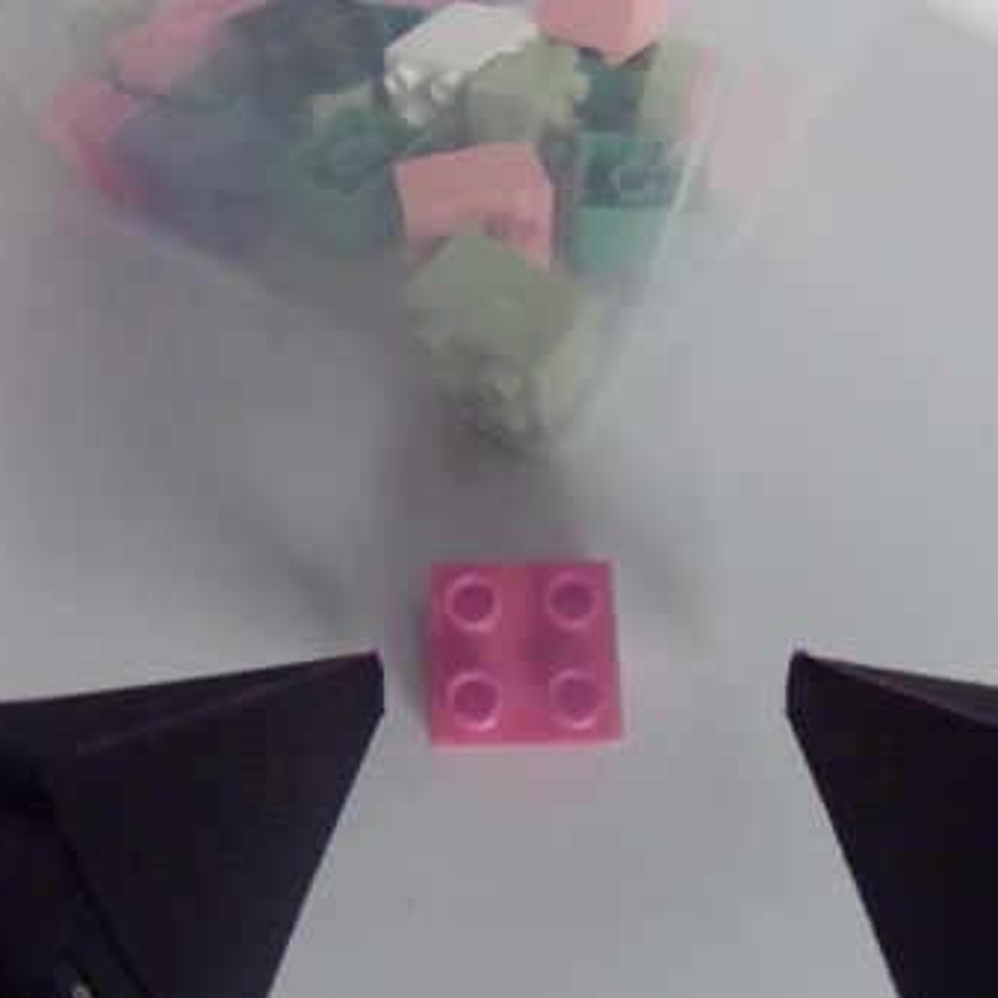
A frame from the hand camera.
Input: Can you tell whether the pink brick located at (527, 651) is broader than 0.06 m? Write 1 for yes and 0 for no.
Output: 0
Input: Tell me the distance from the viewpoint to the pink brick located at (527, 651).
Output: Estimated at 10.7 cm.
